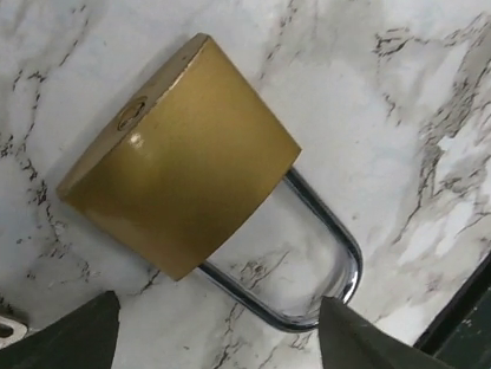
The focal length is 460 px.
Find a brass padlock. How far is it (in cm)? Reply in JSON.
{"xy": [196, 151], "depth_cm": 11.9}
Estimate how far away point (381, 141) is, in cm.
16.8
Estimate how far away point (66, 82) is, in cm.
11.8
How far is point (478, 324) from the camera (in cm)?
25.7
